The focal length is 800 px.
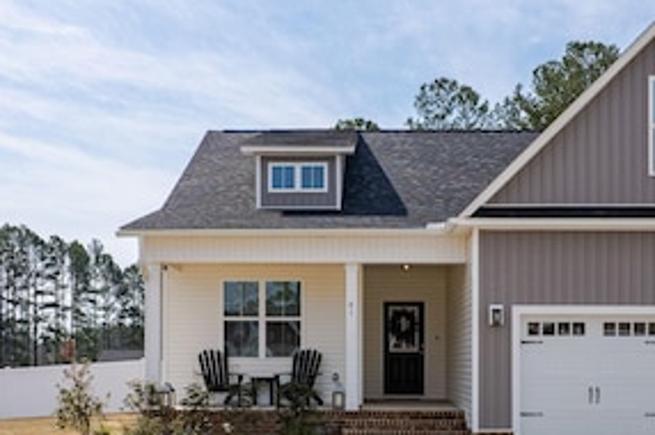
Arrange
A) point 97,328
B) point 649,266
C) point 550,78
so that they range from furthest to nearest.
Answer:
1. point 97,328
2. point 550,78
3. point 649,266

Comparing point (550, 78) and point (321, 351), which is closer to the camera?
point (321, 351)

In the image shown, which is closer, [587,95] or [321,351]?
[587,95]

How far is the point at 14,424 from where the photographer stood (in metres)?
18.8

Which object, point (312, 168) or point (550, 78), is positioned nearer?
point (312, 168)

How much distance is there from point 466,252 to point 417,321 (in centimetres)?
328

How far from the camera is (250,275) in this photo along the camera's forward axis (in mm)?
16581

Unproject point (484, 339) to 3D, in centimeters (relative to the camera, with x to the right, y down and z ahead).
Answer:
(262, 204, 1303)

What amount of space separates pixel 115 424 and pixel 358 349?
5581mm

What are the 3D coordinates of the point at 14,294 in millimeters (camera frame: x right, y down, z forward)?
(-20593, 5337, 56404)

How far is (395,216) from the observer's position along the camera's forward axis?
15.3 metres

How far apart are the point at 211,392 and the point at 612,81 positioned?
31.0 feet

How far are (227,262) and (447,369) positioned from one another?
5.25 meters

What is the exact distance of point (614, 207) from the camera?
13.1 metres

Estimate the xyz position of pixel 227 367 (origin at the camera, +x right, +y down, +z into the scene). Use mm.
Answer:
(-1966, 3025, 16183)

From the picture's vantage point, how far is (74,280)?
58.7m

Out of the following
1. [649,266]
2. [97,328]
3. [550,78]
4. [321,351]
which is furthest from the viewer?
[97,328]

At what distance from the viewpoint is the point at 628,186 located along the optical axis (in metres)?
13.2

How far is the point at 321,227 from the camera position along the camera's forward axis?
14.8 metres

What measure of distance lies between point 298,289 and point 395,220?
2.70 m

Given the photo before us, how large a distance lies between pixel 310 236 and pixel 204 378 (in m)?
3.71

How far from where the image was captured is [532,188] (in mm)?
13348

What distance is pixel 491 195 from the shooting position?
43.6 ft
